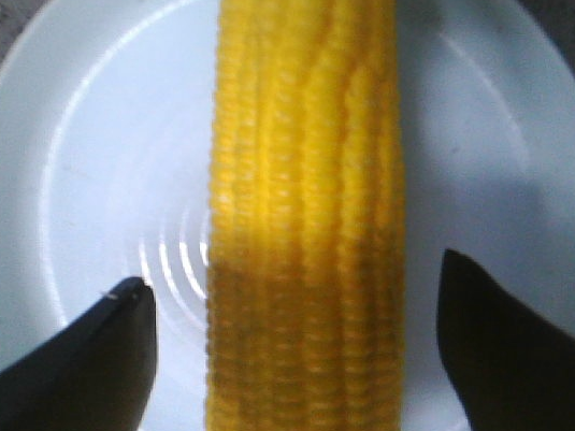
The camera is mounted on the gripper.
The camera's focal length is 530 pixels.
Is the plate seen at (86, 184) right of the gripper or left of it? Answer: Left.
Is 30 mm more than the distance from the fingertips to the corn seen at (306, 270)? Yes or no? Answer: Yes.
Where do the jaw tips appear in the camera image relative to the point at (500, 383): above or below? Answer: Above.
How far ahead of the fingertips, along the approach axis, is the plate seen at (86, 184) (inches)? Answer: ~2.4 in.
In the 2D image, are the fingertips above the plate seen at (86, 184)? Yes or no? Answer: No.
